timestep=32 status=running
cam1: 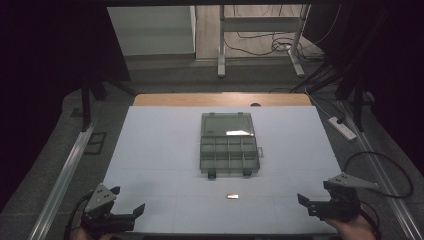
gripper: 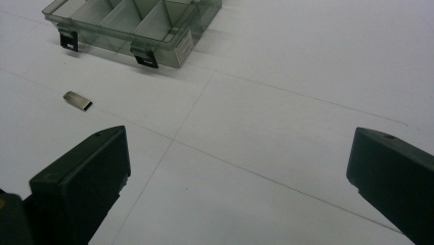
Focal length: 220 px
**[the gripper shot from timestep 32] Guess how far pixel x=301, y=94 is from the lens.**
223 mm

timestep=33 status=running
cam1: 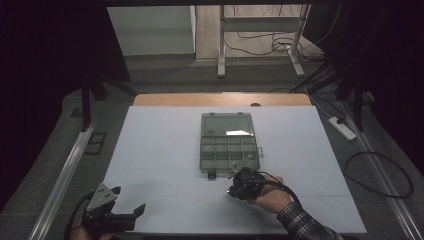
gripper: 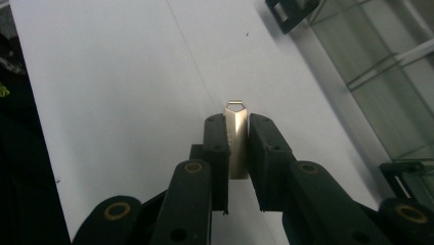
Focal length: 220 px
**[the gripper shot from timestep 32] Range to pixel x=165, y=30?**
282 mm

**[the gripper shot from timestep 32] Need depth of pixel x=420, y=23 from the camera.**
251 mm

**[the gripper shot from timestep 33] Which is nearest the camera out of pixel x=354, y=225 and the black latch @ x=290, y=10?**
pixel x=354, y=225

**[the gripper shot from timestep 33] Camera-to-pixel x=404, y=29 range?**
138 mm

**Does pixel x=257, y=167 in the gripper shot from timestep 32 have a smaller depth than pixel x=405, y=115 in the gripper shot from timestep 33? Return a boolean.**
false

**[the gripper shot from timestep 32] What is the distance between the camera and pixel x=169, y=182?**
194 mm

